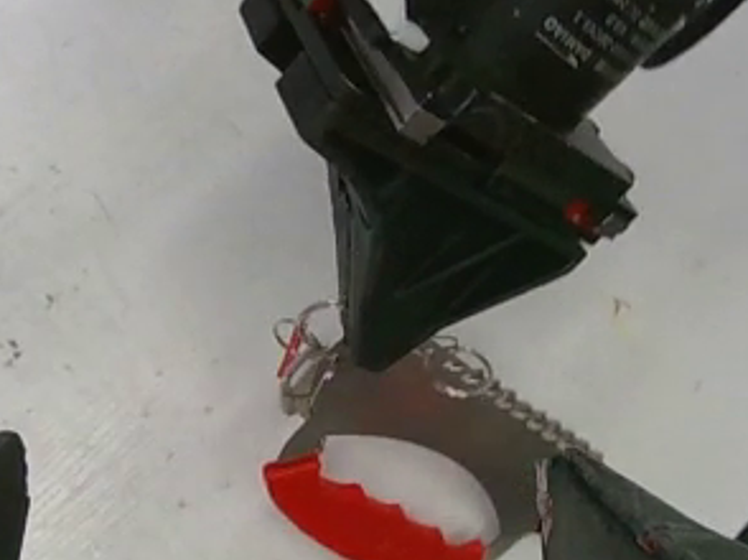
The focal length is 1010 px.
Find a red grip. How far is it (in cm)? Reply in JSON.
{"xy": [360, 528], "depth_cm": 39.7}
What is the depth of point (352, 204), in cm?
26.3
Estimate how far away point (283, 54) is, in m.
0.248
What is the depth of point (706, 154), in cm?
47.3
